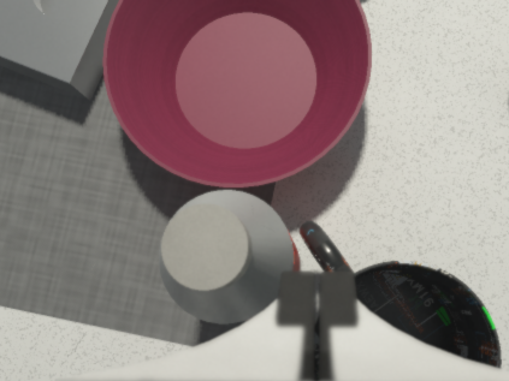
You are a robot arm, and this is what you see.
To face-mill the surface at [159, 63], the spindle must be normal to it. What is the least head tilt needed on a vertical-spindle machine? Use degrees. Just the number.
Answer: 53
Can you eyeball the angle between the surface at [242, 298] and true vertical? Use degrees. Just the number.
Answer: 27
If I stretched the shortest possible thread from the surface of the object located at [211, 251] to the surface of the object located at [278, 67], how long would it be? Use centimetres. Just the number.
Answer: 1.2
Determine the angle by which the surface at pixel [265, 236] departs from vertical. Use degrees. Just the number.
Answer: 27
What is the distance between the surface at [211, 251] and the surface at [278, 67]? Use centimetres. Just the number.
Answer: 18.5
